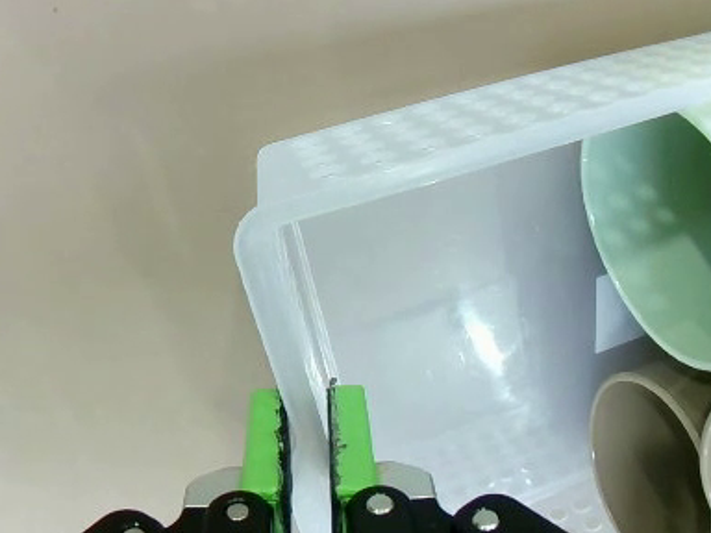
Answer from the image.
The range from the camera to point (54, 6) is 0.195 meters.
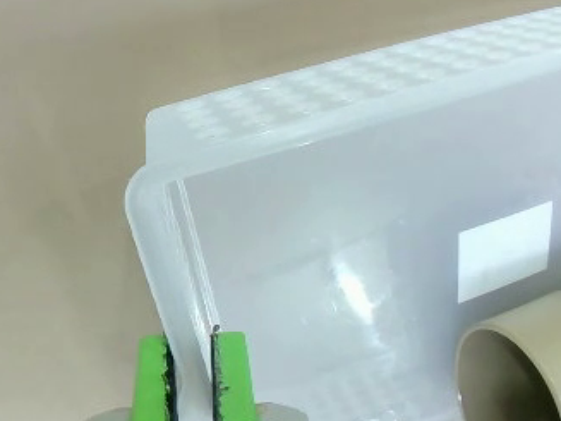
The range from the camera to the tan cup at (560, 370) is 0.210 meters.
